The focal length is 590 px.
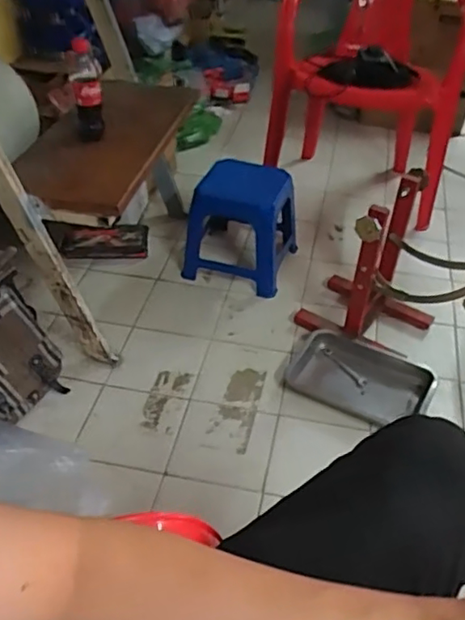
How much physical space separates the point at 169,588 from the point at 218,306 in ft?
3.807

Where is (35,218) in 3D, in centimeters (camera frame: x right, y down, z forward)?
(-36.7, -16.7, 112.2)

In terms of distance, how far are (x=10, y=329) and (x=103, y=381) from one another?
0.222m

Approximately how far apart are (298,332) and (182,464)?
45.3 cm

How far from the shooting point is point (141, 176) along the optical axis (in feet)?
3.934

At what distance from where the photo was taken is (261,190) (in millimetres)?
1423

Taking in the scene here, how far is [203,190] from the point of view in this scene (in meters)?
1.428

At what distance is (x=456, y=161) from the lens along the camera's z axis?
6.366ft

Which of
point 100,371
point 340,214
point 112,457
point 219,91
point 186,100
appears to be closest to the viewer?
point 112,457

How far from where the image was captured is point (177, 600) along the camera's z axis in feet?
1.133

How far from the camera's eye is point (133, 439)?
117.6cm

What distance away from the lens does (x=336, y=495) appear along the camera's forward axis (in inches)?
18.24

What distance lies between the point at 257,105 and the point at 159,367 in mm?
1400

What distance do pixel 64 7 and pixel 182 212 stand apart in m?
0.690

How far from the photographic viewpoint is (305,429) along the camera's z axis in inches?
47.35

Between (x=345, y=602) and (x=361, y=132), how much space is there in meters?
2.009

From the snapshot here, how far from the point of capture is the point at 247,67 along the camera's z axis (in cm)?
229.7

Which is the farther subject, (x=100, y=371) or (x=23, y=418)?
(x=100, y=371)

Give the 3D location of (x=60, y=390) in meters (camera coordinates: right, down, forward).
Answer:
(-0.361, 0.170, 1.232)

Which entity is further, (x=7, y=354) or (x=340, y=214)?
(x=340, y=214)

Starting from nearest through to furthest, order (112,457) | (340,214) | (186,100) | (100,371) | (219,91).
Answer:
(112,457) < (100,371) < (186,100) < (340,214) < (219,91)

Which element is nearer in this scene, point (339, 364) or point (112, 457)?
point (112, 457)

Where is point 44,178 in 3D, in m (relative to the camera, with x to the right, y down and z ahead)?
(-0.369, -0.255, 1.186)
